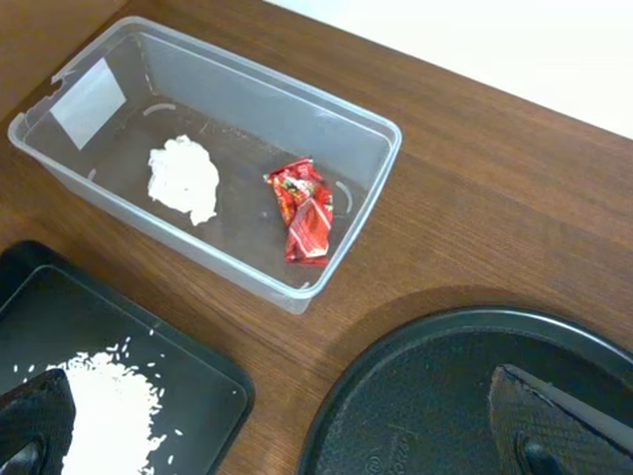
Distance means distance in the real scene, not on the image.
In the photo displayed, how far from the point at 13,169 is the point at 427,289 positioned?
466 millimetres

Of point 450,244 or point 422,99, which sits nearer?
point 450,244

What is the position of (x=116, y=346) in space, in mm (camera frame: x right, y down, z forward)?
(-182, 99, 376)

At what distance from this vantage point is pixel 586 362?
1.320ft

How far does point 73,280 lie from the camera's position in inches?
15.63

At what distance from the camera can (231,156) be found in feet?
1.56

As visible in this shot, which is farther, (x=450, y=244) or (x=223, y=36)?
(x=223, y=36)

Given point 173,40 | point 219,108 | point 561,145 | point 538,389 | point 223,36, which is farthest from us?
point 223,36

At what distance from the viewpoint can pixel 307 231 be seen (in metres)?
0.41

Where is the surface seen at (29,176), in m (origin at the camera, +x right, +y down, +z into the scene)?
(-0.320, -0.068, 0.452)

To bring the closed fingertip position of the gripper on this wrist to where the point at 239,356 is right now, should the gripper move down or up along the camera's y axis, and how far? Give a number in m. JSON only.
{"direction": "down", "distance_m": 0.075}

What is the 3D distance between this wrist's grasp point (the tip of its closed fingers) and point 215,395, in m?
0.30

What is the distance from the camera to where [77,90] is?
1.321 ft

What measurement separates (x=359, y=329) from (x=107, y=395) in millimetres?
232

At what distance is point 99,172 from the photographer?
45.5 cm

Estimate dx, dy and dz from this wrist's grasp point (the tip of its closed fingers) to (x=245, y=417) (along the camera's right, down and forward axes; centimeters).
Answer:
(-5.2, 11.9, 26.4)

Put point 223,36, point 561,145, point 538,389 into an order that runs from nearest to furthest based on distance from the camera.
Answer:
point 538,389 < point 561,145 < point 223,36

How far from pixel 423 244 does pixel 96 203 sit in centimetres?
33.9

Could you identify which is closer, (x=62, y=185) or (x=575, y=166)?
(x=62, y=185)

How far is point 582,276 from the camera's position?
1.460 ft

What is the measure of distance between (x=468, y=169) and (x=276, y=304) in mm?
266

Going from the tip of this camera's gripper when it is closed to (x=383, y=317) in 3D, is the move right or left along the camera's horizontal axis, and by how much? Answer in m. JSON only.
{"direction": "right", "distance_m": 0.070}

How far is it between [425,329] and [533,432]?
12.65 inches

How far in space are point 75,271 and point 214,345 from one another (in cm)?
14.9

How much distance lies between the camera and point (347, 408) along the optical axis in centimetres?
36.8

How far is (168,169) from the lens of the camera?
16.67 inches

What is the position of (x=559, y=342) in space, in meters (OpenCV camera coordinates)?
(0.222, 0.096, 0.406)
